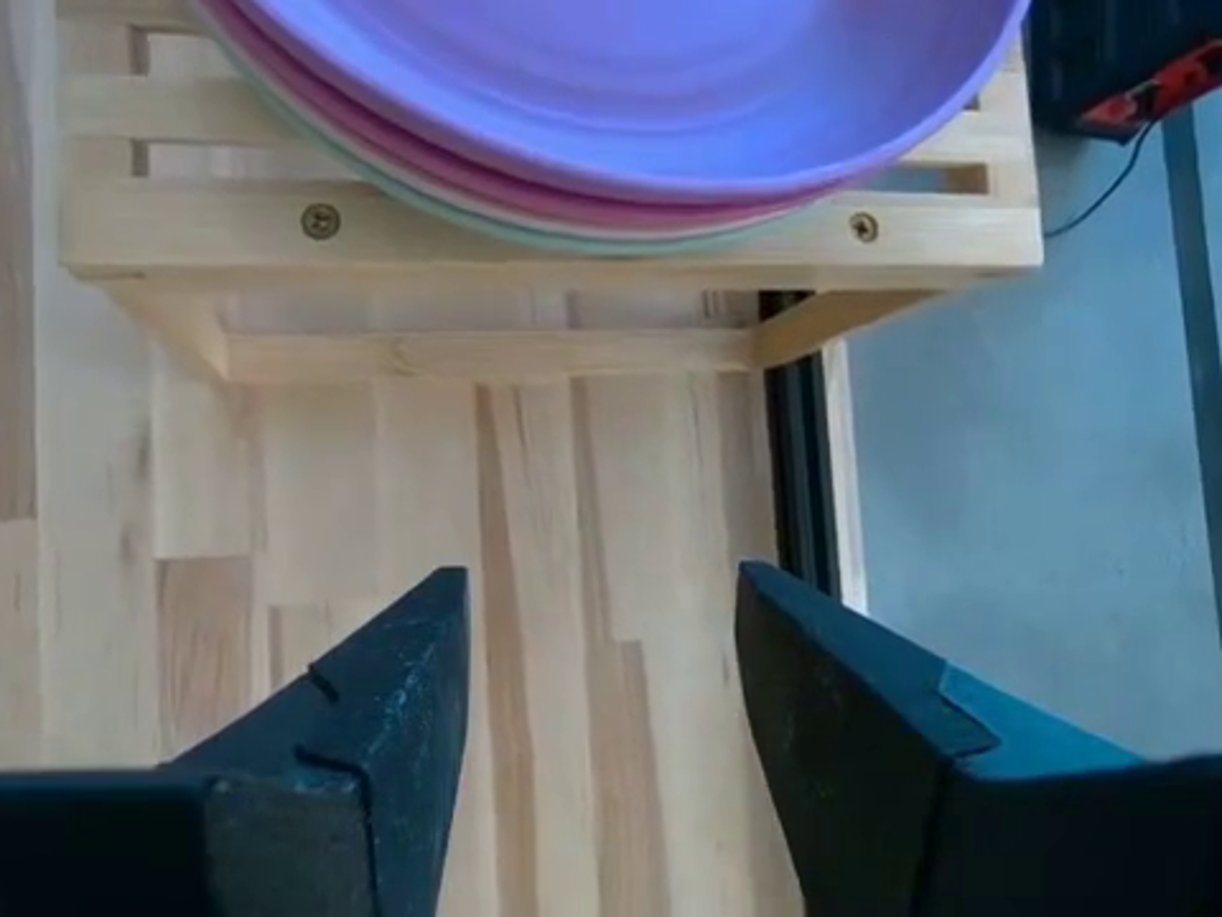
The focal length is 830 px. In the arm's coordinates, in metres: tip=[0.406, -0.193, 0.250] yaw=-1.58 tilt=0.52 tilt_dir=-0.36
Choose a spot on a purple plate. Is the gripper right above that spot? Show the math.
Purple plate: pixel (630, 100)
Spot straight below the gripper: (438, 576)
Error right in the image: about 0.016 m
Error up in the image: about 0.094 m
Image right, in the arm's axes = (cos(yaw), sin(yaw)) = (cos(-1.58), sin(-1.58)) = (-0.009, -1.000)
Image up, in the arm's axes = (-sin(yaw), cos(yaw)) = (1.000, -0.009)
Move = error right * image right + error up * image up = 0.016 * (-0.009, -1.000) + 0.094 * (1.000, -0.009) = (0.094, -0.017) m
New position = tip + move = (0.406, -0.193) + (0.094, -0.017) = (0.500, -0.210) m
Length of the move = sqrt(0.094^2 + (-0.017)^2) = 0.096 m
Lined up (within 0.02 m)? 0.096 >= 0.02, so no
